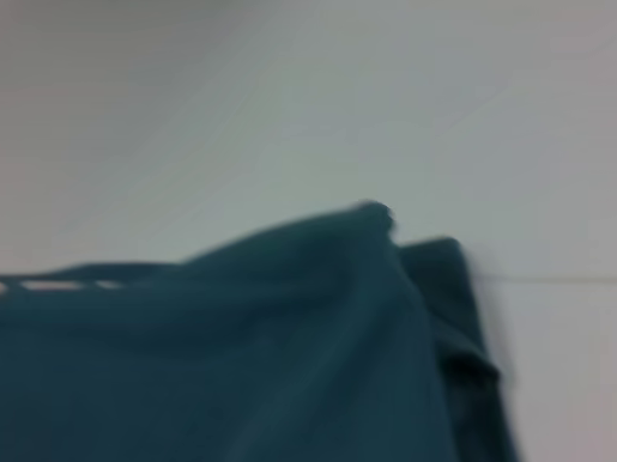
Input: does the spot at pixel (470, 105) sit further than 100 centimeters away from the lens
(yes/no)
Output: No
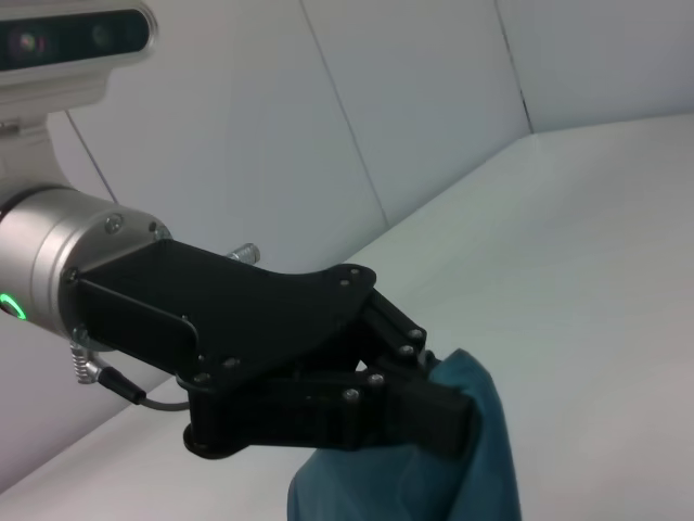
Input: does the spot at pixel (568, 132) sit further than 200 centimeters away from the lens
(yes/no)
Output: No
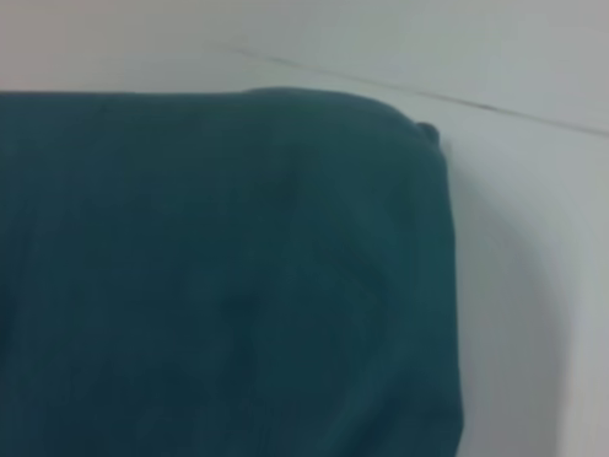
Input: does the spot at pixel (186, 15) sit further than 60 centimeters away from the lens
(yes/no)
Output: No
